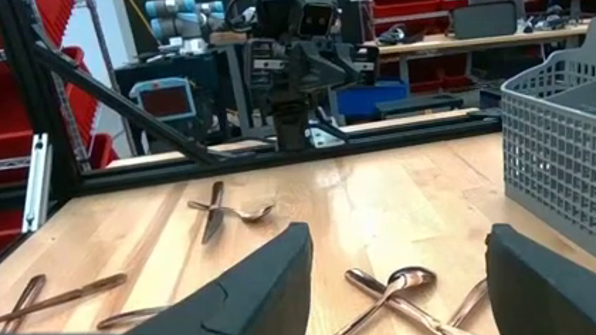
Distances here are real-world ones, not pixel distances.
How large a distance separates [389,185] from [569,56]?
0.898 feet

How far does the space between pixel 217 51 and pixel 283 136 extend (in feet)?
7.40

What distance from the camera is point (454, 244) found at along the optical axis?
1.468 ft

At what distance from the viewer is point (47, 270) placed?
54.6 cm

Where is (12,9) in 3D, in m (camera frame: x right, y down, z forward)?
(-0.392, -0.219, 0.683)

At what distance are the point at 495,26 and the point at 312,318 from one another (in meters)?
3.23

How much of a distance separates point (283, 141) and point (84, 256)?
0.34m

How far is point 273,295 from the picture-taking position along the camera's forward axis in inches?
2.84

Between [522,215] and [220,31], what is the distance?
267.7cm

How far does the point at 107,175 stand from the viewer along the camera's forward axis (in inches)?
31.86

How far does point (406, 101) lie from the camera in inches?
102.18

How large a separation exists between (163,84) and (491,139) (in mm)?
2342

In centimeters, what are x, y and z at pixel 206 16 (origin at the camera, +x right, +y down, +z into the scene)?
(-56.5, -95.1, 296.6)

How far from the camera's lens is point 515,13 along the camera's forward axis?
9.920ft

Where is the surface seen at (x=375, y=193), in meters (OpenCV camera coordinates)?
(0.104, 0.035, 0.603)

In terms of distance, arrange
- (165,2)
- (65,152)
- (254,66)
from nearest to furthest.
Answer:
1. (254,66)
2. (65,152)
3. (165,2)

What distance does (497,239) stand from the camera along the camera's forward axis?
94 mm

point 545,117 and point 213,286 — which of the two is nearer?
point 213,286

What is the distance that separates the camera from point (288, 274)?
8.2 centimetres

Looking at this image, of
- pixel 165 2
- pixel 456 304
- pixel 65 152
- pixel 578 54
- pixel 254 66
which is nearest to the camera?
pixel 456 304

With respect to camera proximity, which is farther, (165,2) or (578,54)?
(165,2)

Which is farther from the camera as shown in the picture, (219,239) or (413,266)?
(219,239)

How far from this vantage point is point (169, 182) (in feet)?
2.55
